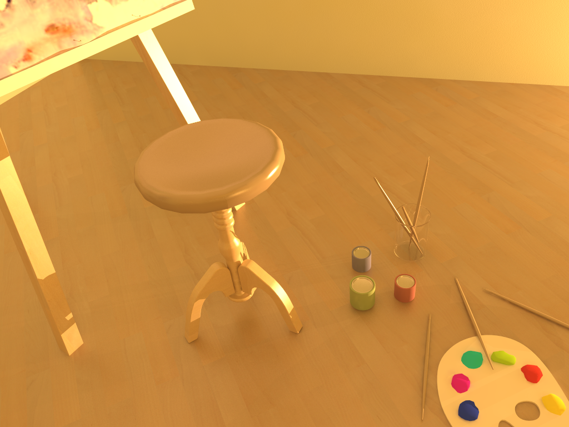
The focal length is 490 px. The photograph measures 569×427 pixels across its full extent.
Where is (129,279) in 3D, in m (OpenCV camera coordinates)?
(-0.51, 0.22, 1.62)

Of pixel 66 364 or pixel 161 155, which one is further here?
pixel 66 364

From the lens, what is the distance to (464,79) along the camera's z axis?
248 centimetres

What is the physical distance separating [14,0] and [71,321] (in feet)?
2.74

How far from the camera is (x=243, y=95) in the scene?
2606 millimetres

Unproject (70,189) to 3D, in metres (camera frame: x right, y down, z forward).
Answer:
(-0.90, -0.10, 2.08)

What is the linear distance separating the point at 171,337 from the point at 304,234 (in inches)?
22.2

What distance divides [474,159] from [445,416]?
111 centimetres

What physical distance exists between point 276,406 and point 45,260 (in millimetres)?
713

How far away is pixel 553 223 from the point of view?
1620 mm

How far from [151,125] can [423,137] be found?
51.4 inches

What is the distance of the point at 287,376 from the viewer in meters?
1.28

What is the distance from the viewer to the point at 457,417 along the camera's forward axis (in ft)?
3.76

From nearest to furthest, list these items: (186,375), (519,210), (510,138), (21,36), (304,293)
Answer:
(21,36), (186,375), (304,293), (519,210), (510,138)

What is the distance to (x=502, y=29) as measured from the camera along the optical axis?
89.7 inches

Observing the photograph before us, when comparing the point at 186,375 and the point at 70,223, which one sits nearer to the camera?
the point at 186,375

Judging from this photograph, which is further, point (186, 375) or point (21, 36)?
point (186, 375)

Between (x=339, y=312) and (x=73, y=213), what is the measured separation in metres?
1.15

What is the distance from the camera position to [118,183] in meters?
2.07

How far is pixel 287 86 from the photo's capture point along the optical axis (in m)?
2.64

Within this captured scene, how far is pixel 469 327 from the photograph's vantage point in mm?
1341

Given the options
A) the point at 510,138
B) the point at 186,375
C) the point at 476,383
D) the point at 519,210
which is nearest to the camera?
the point at 476,383

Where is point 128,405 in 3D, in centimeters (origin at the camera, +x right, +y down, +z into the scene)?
(-40, 49, 126)
